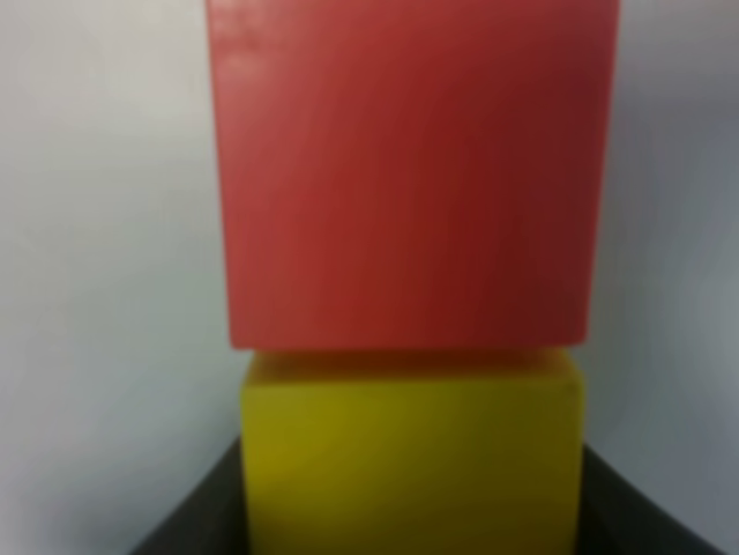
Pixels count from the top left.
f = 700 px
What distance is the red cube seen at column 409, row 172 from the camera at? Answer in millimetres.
Approximately 83 mm
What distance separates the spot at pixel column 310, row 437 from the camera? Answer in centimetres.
Approximately 9.5 cm
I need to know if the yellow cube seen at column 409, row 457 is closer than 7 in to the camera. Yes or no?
Yes
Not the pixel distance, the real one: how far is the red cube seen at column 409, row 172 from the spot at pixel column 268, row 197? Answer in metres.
Approximately 0.017 m
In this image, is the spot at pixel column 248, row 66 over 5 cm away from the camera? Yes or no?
Yes
